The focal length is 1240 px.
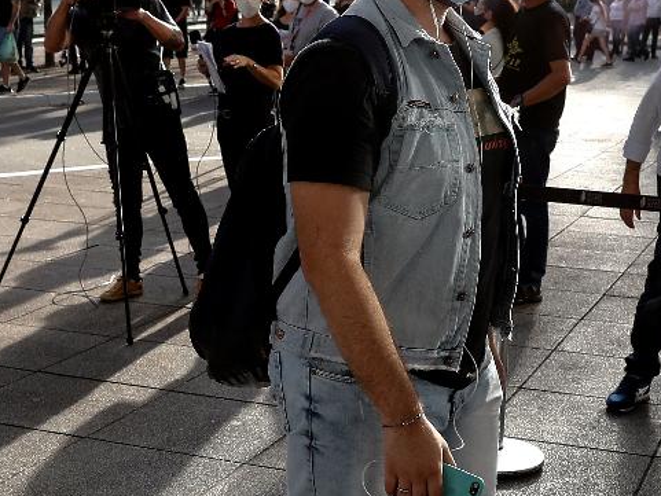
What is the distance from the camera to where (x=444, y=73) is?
242 centimetres

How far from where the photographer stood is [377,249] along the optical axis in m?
2.35

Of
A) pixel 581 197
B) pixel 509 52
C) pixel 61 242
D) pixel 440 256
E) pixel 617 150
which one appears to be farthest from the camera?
pixel 617 150

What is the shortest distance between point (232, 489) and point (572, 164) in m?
8.91

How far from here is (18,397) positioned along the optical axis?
17.9 ft

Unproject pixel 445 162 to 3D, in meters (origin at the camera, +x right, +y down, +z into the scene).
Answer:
(0.22, -0.16, 2.35)

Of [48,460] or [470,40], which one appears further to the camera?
[48,460]

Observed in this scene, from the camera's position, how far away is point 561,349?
6284mm

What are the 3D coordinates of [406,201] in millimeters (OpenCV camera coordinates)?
(144, -88, 2323)

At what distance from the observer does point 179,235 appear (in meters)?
9.06

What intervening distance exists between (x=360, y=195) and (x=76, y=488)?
268 cm

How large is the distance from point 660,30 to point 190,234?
3209 centimetres

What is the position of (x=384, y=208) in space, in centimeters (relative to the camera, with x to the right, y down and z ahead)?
(10, -7, 232)

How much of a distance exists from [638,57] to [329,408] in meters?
30.3

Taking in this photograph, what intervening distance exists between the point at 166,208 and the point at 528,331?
439 centimetres

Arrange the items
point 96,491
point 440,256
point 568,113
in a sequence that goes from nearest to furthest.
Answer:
1. point 440,256
2. point 96,491
3. point 568,113

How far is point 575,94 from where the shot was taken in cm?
2099

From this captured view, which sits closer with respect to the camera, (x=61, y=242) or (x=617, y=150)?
(x=61, y=242)

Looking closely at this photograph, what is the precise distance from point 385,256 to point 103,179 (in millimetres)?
9239

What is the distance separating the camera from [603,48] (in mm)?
29297

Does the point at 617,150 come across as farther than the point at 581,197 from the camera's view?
Yes

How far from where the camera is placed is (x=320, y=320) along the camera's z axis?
7.78ft

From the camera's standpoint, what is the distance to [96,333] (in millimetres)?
6507
